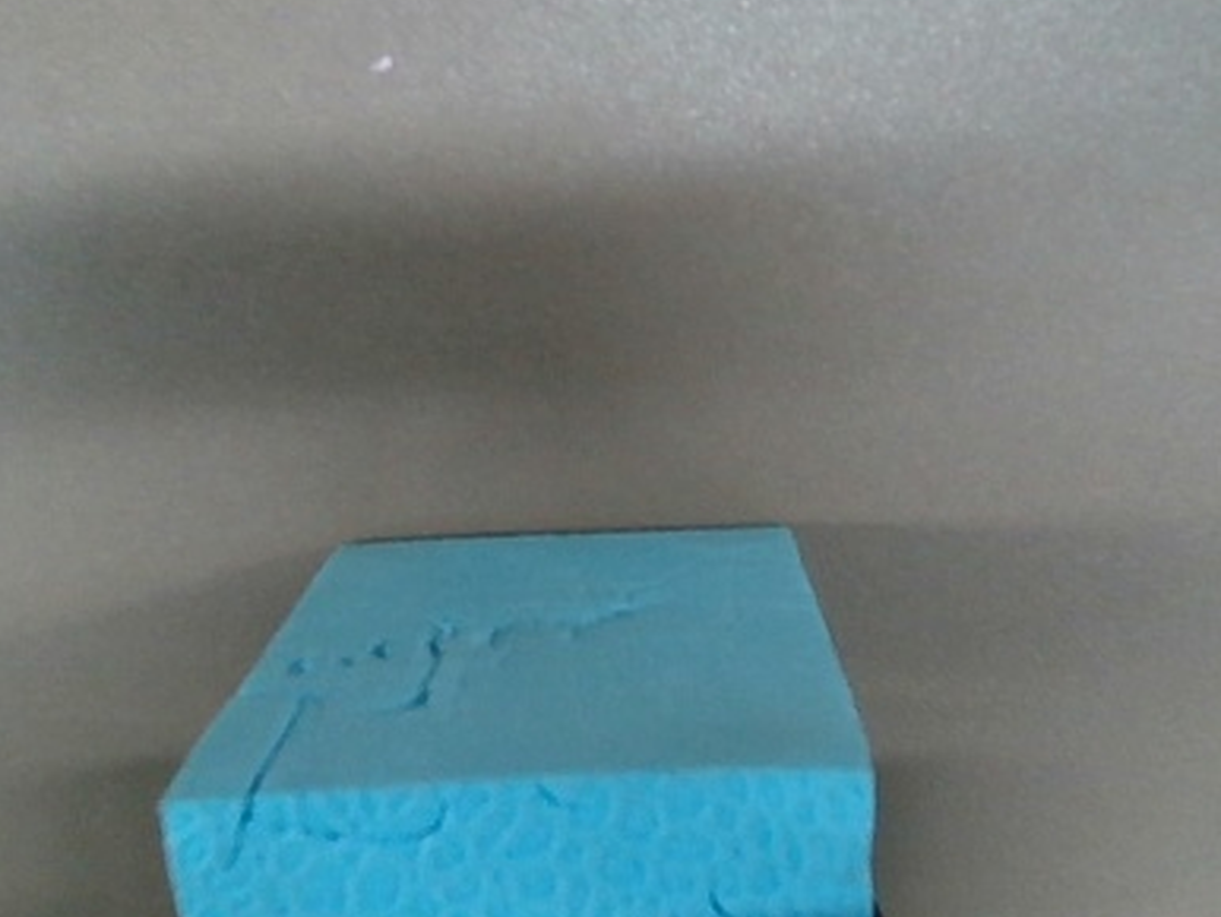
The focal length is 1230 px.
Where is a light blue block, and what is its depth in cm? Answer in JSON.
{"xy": [529, 785], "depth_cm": 9.9}
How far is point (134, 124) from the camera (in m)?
0.146
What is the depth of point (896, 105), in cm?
14.6
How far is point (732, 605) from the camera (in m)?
0.133
